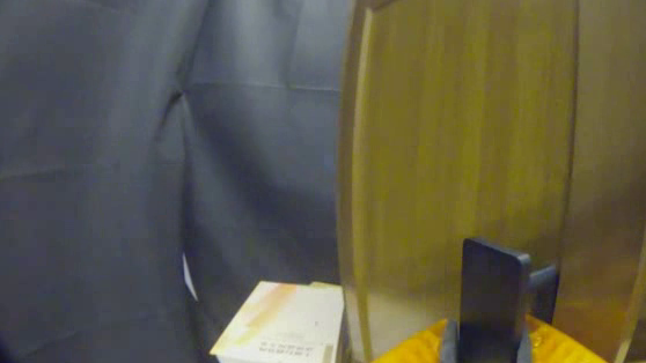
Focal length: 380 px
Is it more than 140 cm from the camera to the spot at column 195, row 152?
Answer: no
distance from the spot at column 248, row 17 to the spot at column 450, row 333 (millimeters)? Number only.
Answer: 835
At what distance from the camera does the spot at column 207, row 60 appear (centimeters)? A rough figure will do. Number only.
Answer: 79
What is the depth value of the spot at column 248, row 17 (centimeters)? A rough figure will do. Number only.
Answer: 77
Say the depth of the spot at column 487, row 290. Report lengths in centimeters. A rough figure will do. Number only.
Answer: 10
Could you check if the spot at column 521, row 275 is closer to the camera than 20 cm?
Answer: yes
